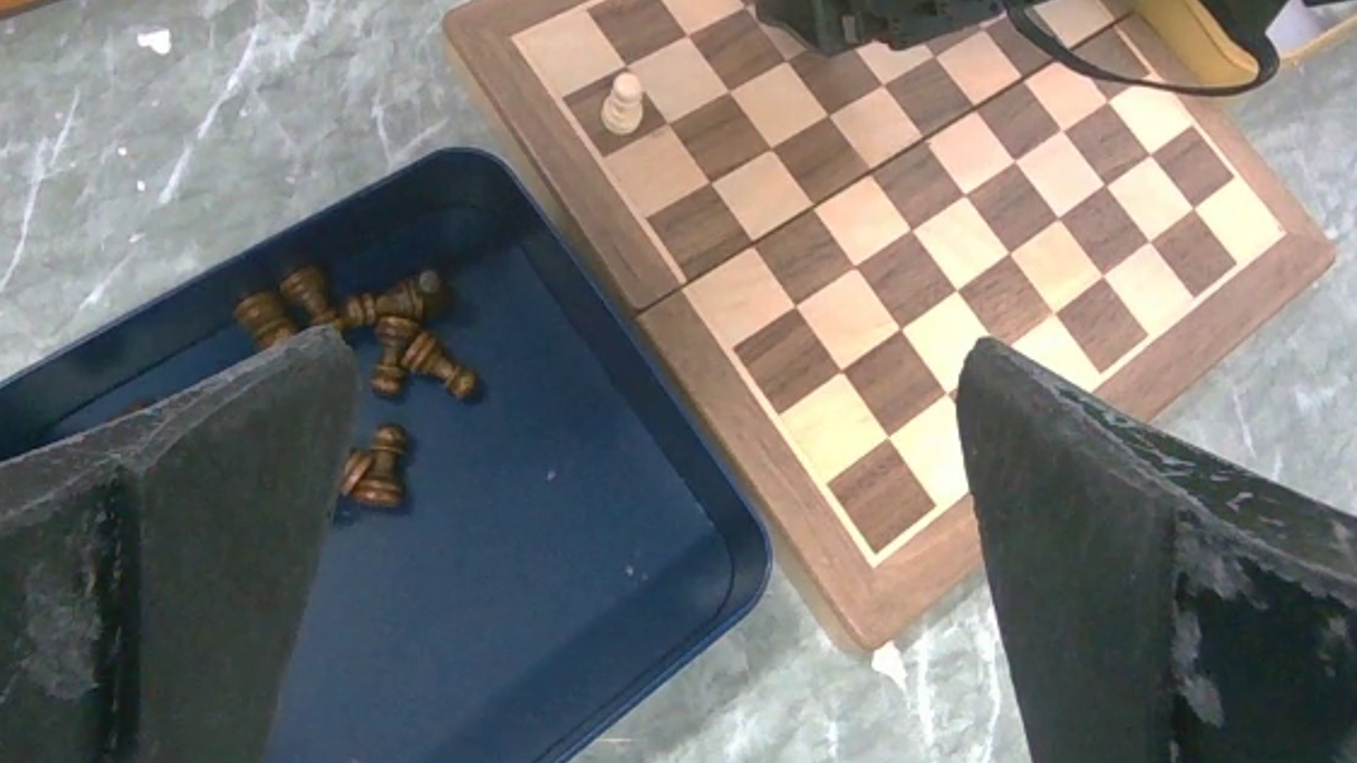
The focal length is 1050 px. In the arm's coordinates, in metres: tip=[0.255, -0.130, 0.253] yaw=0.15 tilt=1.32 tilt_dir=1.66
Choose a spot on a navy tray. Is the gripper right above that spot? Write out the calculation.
Navy tray: at (515, 602)
Spot straight below the gripper: (526, 553)
Offset right in the picture ≈ -0.002 m
Offset up in the picture ≈ -0.016 m
Picture right, in the arm's axes = (cos(yaw), sin(yaw)) = (cos(0.15), sin(0.15)) = (0.989, 0.149)
Picture up, in the arm's axes = (-sin(yaw), cos(yaw)) = (-0.149, 0.989)
Move = offset right × picture right + offset up × picture up = -0.002 × (0.989, 0.149) + (-0.016) × (-0.149, 0.989) = (0.000, -0.016) m
New position = tip + move = (0.255, -0.130) + (0.000, -0.016) = (0.255, -0.146) m
Distance to move = √(0.000² + (-0.016)²) = 0.016 m
Lined up (within 0.02 m)? 0.016 < 0.02, so yes
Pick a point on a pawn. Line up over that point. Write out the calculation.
Pawn: at (423, 356)
Spot straight below the gripper: (526, 553)
Offset right in the picture ≈ -0.042 m
Offset up in the picture ≈ 0.065 m
Picture right, in the arm's axes = (cos(yaw), sin(yaw)) = (cos(0.15), sin(0.15)) = (0.989, 0.149)
Picture up, in the arm's axes = (-sin(yaw), cos(yaw)) = (-0.149, 0.989)
Move = offset right × picture right + offset up × picture up = -0.042 × (0.989, 0.149) + 0.065 × (-0.149, 0.989) = (-0.051, 0.058) m
New position = tip + move = (0.255, -0.130) + (-0.051, 0.058) = (0.204, -0.072) m
Distance to move = √((-0.051)² + 0.058²) = 0.077 m
Already lined up (within 0.02 m)? 0.077 ≥ 0.02, so no
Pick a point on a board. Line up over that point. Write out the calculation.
Board: at (1056, 216)
Spot straight below the gripper: (526, 553)
Offset right in the picture ≈ 0.209 m
Offset up in the picture ≈ 0.141 m
Picture right, in the arm's axes = (cos(yaw), sin(yaw)) = (cos(0.15), sin(0.15)) = (0.989, 0.149)
Picture up, in the arm's axes = (-sin(yaw), cos(yaw)) = (-0.149, 0.989)
Move = offset right × picture right + offset up × picture up = 0.209 × (0.989, 0.149) + 0.141 × (-0.149, 0.989) = (0.186, 0.171) m
New position = tip + move = (0.255, -0.130) + (0.186, 0.171) = (0.441, 0.041) m
Distance to move = √(0.186² + 0.171²) = 0.253 m
Already lined up (within 0.02 m)? 0.253 ≥ 0.02, so no
